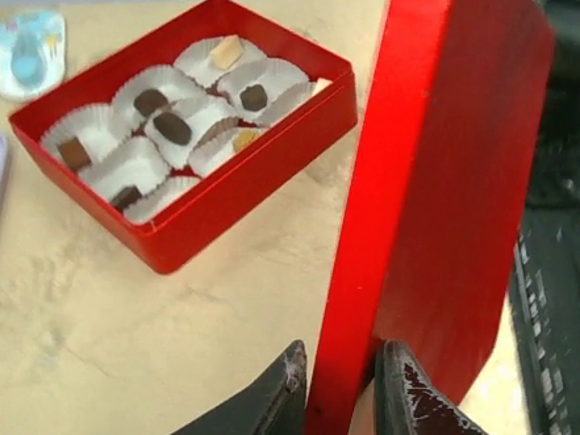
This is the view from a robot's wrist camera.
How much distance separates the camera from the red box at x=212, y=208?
47.5 cm

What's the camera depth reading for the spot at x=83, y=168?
55.9 cm

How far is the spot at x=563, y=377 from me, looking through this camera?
37.0 cm

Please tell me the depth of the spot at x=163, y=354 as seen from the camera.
43.8 cm

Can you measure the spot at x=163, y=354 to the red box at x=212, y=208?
12.0 cm

